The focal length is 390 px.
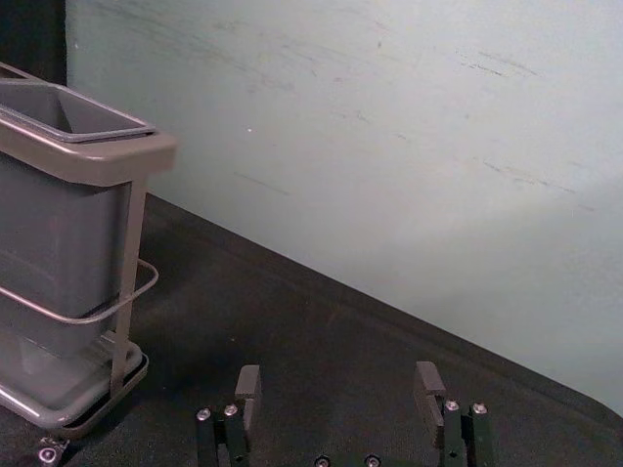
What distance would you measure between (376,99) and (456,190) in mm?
202

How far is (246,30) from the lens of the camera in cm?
65.9

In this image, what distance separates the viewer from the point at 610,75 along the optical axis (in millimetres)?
524

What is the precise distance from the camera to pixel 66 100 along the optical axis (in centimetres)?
19.1

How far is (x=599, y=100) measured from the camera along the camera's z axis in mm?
538

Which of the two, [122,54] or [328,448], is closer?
[328,448]

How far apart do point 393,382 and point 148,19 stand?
74.5 cm

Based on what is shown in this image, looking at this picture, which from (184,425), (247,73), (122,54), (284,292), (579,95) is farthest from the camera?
(122,54)

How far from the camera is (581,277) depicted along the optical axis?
630 millimetres

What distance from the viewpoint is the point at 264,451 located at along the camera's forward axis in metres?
0.239

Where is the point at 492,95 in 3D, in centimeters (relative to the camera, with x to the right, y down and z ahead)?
(27.4, -21.0, 57.9)

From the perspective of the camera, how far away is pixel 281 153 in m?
0.721

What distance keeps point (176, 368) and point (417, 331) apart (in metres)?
0.239

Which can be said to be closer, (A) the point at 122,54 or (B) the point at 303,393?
(B) the point at 303,393

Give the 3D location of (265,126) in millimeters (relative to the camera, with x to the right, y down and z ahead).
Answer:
(-85, -198, 710)

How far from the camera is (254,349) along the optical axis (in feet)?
1.019

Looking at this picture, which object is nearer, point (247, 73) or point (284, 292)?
point (284, 292)

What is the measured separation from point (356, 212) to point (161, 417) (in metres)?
0.533

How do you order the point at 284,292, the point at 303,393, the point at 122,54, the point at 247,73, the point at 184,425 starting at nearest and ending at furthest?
1. the point at 184,425
2. the point at 303,393
3. the point at 284,292
4. the point at 247,73
5. the point at 122,54

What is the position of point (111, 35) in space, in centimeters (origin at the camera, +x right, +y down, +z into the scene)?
(-38.5, -38.3, 73.8)

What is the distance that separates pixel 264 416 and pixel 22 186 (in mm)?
198

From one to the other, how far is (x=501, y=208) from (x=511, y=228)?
0.039 m

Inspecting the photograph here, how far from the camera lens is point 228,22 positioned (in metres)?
0.664
